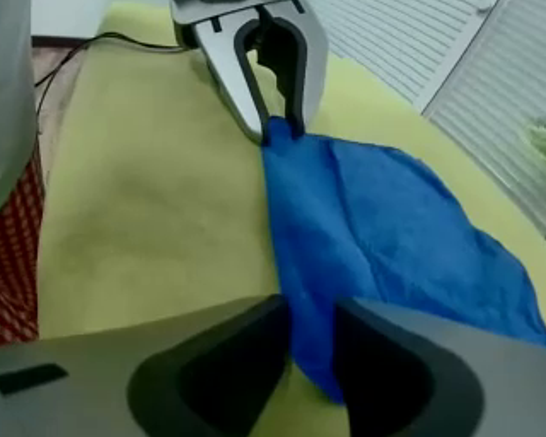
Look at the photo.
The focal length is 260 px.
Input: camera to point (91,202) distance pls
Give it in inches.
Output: 4.7 inches.
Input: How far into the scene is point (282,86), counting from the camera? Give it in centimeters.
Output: 21.0 centimeters.
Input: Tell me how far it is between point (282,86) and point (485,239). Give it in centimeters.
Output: 23.5 centimeters.
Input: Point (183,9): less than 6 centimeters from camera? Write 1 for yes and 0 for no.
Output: 0
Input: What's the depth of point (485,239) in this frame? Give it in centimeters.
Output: 19.2 centimeters.
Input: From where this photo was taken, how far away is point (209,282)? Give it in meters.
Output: 0.119 meters.
